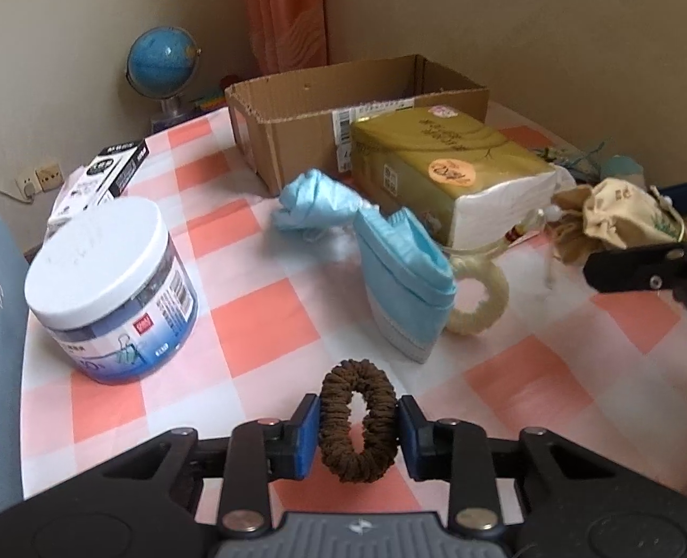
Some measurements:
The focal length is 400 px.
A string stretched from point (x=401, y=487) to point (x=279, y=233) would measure 199 mm.
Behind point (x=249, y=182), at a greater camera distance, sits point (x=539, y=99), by 63 mm.
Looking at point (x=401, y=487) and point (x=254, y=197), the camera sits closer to point (x=401, y=487).
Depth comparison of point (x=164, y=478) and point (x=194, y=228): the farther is point (x=194, y=228).
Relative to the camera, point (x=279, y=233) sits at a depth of 293 mm.
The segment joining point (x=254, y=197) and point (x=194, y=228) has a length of 58 mm.
